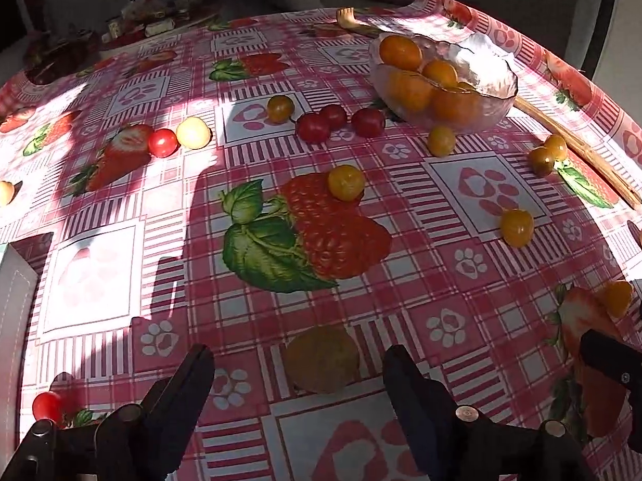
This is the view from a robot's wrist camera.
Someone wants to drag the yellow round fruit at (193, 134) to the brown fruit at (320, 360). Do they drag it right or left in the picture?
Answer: right
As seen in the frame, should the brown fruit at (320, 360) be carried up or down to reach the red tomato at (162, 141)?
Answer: up
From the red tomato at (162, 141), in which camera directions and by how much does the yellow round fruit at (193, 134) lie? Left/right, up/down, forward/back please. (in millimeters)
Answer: 24 millimetres right; 3 millimetres up; 1 millimetre forward
